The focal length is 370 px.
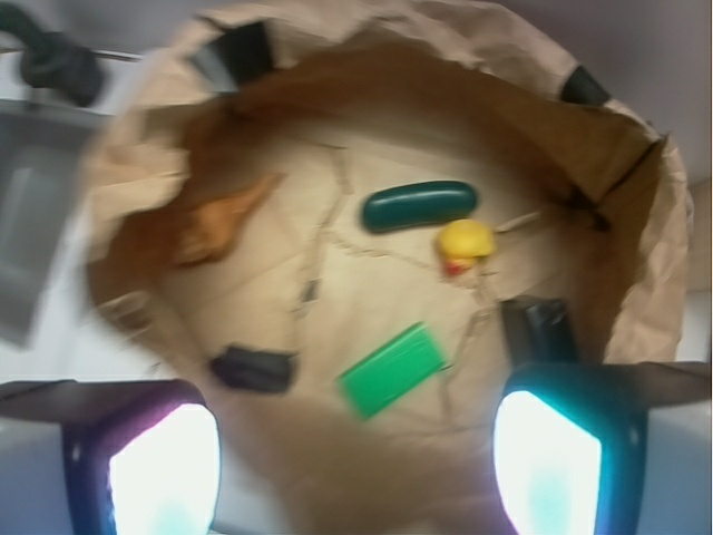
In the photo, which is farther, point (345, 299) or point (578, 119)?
point (345, 299)

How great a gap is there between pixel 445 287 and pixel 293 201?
0.114 m

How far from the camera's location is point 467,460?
0.218 metres

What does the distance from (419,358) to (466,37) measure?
0.561 ft

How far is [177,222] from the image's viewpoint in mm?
212

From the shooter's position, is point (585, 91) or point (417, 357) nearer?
point (585, 91)

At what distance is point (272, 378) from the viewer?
0.224 meters

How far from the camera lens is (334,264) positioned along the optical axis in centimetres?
23.9

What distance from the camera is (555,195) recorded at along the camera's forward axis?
237mm

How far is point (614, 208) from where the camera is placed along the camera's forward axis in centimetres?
18.2

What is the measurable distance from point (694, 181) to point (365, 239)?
0.236m

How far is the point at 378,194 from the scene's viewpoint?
22.6cm

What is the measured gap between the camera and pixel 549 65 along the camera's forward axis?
148 mm

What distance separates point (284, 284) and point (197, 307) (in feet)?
0.188

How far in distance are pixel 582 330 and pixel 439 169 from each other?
130mm

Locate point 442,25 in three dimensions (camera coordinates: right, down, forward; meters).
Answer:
(0.048, -0.114, 0.162)

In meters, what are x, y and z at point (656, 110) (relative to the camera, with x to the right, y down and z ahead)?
(0.190, -0.097, 0.199)

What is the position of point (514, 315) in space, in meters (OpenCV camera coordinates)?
(0.103, 0.025, 0.213)

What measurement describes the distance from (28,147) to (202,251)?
0.183 metres

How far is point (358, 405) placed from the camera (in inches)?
8.76

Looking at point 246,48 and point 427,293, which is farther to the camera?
point 427,293
